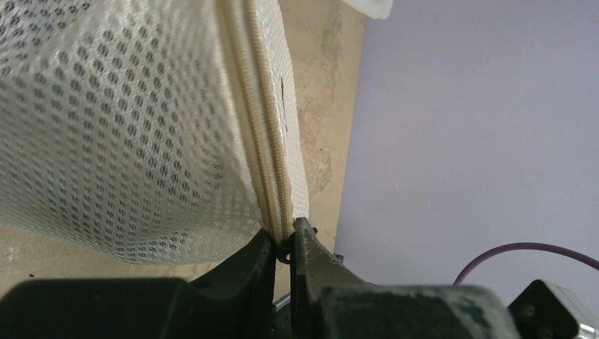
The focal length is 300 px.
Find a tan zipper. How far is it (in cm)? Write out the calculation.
Location: (246, 61)
Endpoints: (241, 132), (278, 125)
Span in the image = √((278 − 241)² + (132 − 125)²) = 38 px
Actual span ≈ 1.4 cm
Distance from the camera = focal length × actual span / span in the image = 300 × 1.4 / 38 = 11.1 cm
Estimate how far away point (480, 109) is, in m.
0.545
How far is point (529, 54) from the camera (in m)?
0.510
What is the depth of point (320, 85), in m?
0.476
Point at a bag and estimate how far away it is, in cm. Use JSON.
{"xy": [152, 165], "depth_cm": 13.6}
